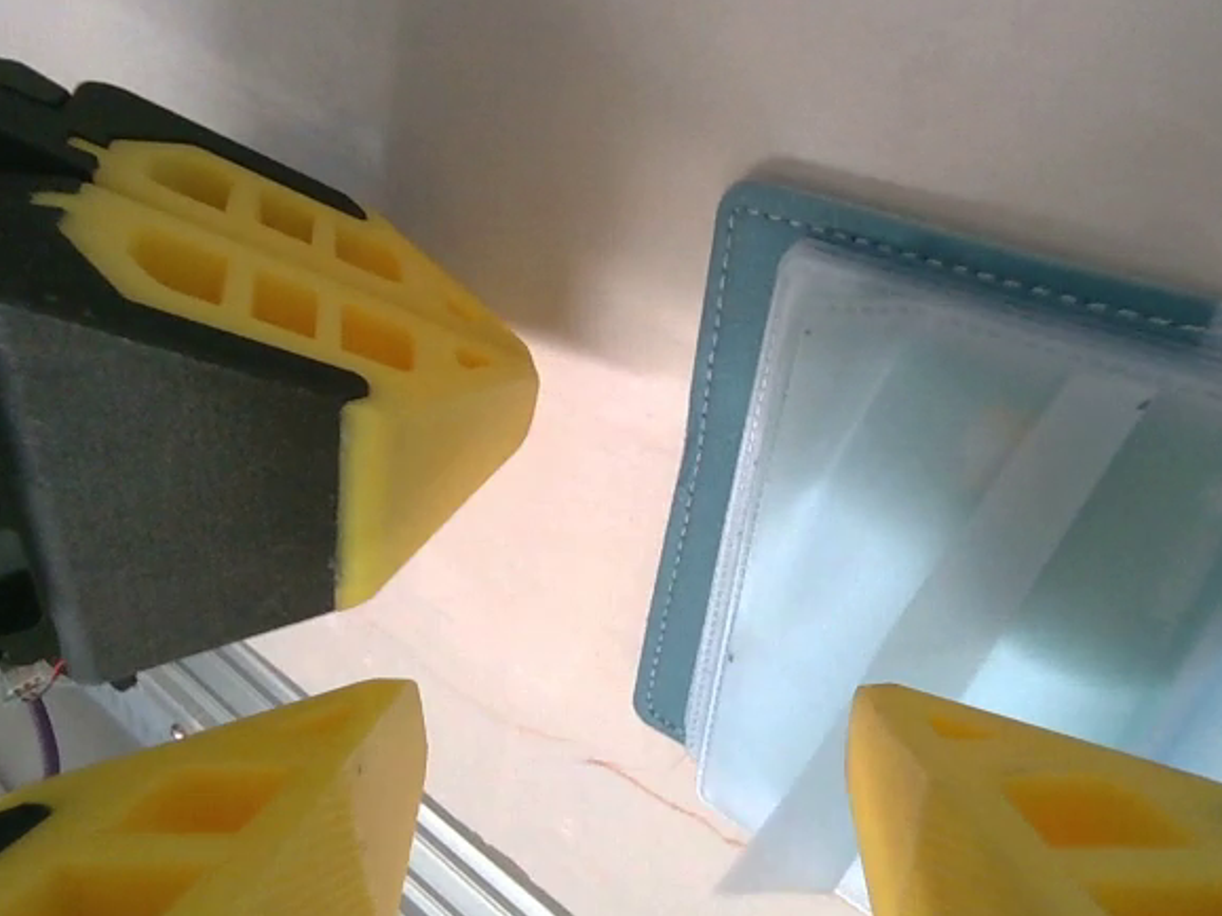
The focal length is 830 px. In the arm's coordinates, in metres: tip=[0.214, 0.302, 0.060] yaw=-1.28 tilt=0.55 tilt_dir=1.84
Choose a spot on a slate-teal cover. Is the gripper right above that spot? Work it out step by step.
Slate-teal cover: pixel (691, 549)
Where the gripper would land: (779, 544)
Error right in the picture ≈ -0.017 m
Error up in the picture ≈ -0.009 m
Picture right, in the arm's axes = (cos(yaw), sin(yaw)) = (cos(-1.28), sin(-1.28)) = (0.287, -0.958)
Picture up, in the arm's axes = (-sin(yaw), cos(yaw)) = (0.958, 0.287)
Move = error right × picture right + error up × picture up = -0.017 × (0.287, -0.958) + (-0.009) × (0.958, 0.287) = (-0.014, 0.014) m
New position = tip + move = (0.214, 0.302) + (-0.014, 0.014) = (0.200, 0.316) m
Distance to move = √((-0.014)² + 0.014²) = 0.01980 m
Lined up (within 0.02 m)? 0.01980 < 0.02, so yes
